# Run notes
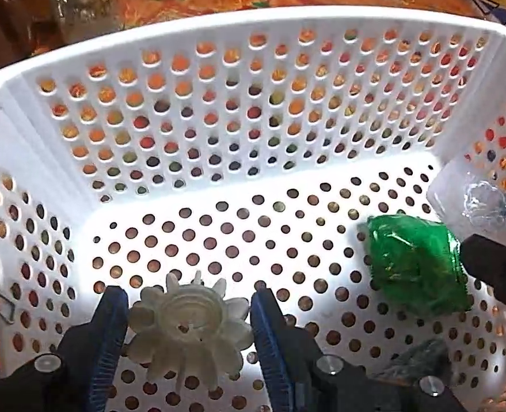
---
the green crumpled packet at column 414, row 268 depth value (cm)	21.9
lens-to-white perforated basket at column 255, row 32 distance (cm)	15.4
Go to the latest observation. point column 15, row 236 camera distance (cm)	14.2
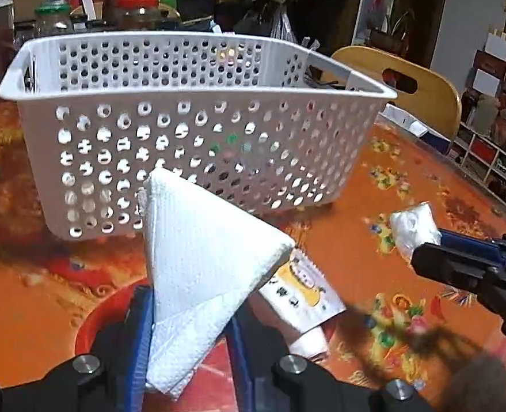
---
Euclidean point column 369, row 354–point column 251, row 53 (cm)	39.7
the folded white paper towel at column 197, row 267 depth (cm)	12.1
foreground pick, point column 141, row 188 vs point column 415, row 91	point column 141, row 188
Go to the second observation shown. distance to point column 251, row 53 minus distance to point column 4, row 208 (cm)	17.8
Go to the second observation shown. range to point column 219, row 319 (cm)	10.9
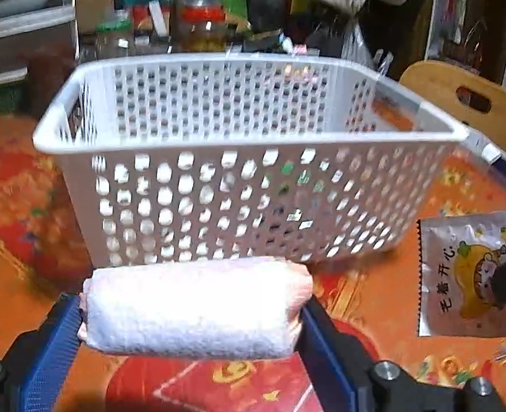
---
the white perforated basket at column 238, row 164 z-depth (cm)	21.4
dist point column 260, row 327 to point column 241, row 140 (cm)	12.7
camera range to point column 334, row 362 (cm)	8.2
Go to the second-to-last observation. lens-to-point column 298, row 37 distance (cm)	134.9
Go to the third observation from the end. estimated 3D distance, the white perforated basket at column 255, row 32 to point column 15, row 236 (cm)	15.2
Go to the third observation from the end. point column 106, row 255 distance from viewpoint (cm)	22.1
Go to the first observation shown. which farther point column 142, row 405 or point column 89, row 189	point column 89, row 189
